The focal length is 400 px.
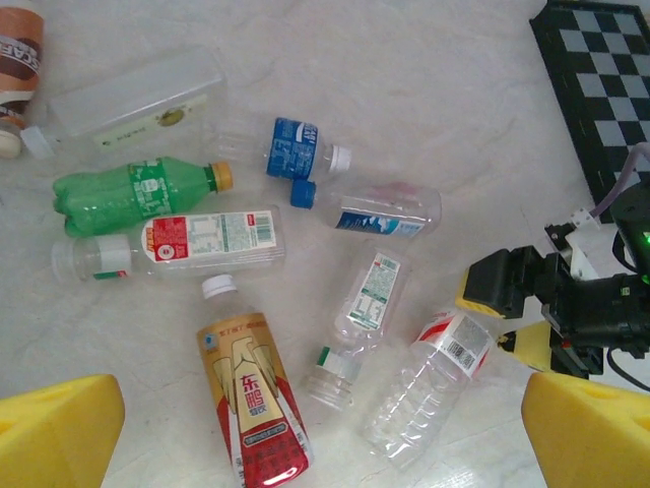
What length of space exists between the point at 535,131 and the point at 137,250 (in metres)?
0.551

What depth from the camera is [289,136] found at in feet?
1.345

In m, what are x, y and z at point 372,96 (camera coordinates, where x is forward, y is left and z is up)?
(0.530, -0.071, 0.199)

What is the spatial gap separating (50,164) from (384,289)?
14.46 inches

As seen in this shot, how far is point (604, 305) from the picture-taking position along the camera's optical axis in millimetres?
304

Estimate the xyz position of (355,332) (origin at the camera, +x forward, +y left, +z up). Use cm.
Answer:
(37.1, -3.4, -8.1)

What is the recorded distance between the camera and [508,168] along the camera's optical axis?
541 mm

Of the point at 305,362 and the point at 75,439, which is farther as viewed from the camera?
the point at 305,362

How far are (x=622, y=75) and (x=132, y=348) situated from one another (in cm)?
75.1

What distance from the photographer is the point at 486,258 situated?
14.43 inches

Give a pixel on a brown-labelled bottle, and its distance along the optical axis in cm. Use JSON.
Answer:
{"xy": [18, 61], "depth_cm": 39.2}

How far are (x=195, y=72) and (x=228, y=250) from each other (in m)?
0.205

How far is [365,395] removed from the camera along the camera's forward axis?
1.343ft

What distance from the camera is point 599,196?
54.6cm

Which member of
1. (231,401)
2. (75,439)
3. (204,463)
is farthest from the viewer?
(204,463)

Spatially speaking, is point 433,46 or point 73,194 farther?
point 433,46

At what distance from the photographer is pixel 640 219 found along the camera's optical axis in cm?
25.2

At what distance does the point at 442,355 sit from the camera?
1.232 feet

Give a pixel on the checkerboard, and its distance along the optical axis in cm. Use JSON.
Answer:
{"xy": [599, 92], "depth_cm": 56.8}
